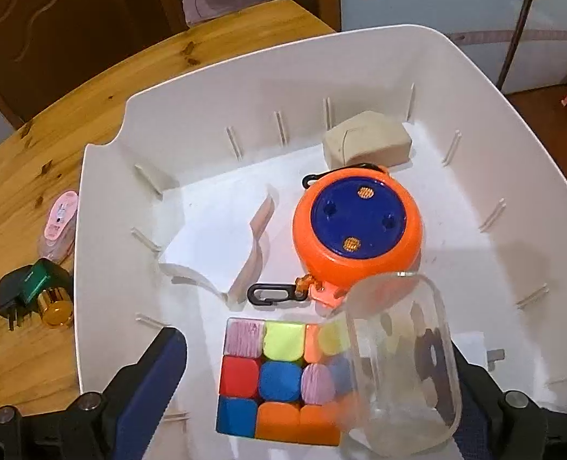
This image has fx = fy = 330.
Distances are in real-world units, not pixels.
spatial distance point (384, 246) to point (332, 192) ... 4.5 cm
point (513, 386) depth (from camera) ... 15.1 cm
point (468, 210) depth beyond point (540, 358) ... 5.7 cm
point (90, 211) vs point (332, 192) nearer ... point (90, 211)
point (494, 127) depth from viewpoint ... 16.2 cm
